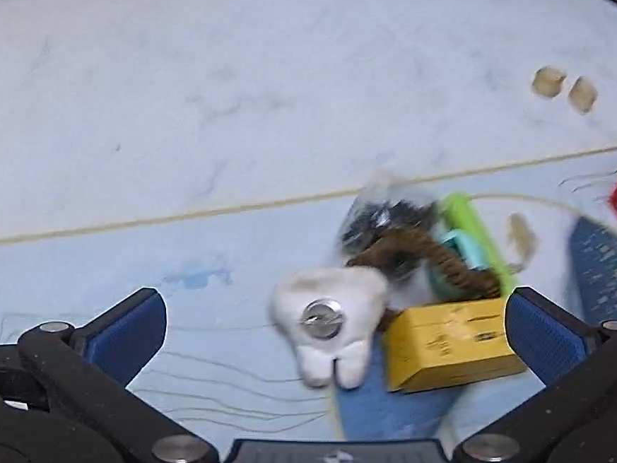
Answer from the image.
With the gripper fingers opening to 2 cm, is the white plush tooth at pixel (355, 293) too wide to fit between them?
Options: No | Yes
Yes
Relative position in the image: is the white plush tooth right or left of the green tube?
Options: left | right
left
